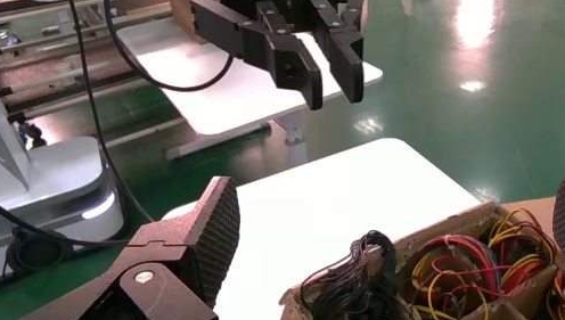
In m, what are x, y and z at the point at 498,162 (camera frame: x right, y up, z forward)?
(0.947, -0.010, 2.061)

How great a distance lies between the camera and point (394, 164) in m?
1.080

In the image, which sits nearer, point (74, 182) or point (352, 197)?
point (352, 197)

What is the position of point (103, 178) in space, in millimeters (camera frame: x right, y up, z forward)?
(-637, -67, 1926)

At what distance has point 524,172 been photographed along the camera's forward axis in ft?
6.464

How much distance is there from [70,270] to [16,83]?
892 mm

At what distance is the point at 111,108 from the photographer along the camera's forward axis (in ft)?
9.951

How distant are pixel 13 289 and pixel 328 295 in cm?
175.8

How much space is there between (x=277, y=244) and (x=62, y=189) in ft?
3.928

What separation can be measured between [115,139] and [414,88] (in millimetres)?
1623

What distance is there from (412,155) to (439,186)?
121 mm

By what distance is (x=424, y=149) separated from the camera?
2.227 metres

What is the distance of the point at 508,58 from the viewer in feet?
9.703

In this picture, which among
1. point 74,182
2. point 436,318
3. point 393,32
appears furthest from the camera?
point 393,32

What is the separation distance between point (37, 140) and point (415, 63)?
2.181m

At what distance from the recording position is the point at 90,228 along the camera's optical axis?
6.321 feet

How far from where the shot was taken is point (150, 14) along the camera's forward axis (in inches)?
100.10

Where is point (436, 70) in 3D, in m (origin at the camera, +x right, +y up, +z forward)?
(0.948, 0.553, 2.942)

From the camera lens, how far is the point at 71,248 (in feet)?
6.409

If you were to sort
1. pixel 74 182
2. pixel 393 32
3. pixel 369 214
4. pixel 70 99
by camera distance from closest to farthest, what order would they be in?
pixel 369 214, pixel 74 182, pixel 70 99, pixel 393 32

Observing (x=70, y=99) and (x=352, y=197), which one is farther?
(x=70, y=99)

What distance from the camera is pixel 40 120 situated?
307.7 cm

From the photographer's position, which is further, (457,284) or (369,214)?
(369,214)
